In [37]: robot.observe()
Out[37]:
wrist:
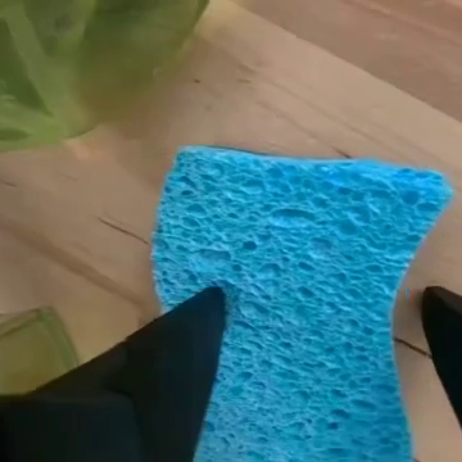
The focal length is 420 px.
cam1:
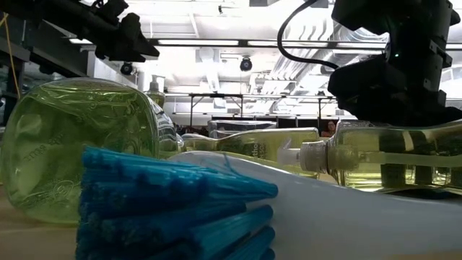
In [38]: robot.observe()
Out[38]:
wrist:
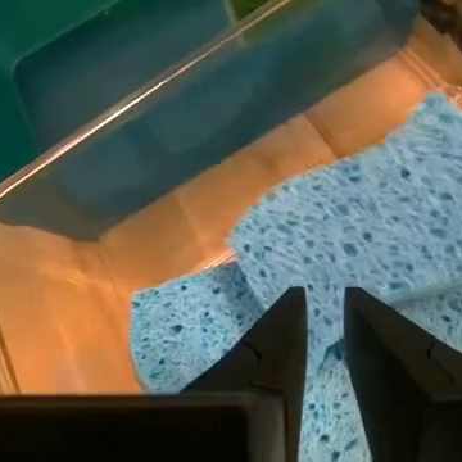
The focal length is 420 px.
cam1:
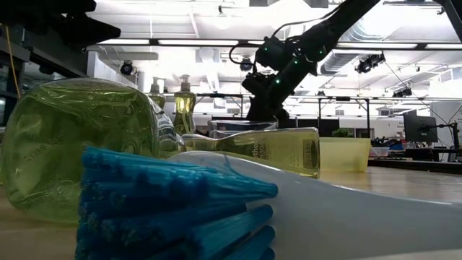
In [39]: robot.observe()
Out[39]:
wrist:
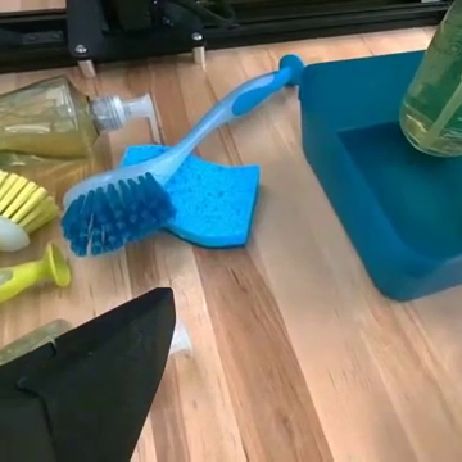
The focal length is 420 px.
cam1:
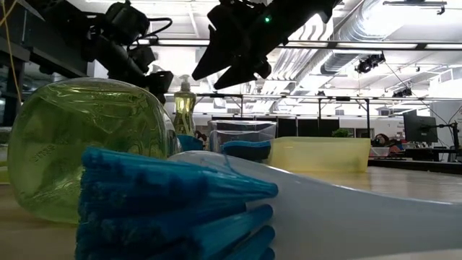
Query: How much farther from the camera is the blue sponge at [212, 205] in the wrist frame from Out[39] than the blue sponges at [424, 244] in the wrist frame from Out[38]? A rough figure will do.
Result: 14 centimeters
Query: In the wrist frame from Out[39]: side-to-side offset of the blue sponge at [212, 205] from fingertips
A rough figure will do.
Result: left by 7 centimeters
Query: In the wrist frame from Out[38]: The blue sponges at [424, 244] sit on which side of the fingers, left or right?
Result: right
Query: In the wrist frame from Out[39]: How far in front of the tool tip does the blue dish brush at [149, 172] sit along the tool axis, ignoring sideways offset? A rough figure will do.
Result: 17 centimeters
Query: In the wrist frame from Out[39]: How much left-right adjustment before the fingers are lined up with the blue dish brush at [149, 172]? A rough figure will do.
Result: left by 10 centimeters
